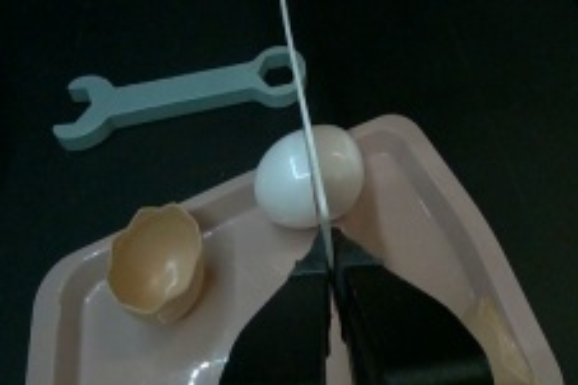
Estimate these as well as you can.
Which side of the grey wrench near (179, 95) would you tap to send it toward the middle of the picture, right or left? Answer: left
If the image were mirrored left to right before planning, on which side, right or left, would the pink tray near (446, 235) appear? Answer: left
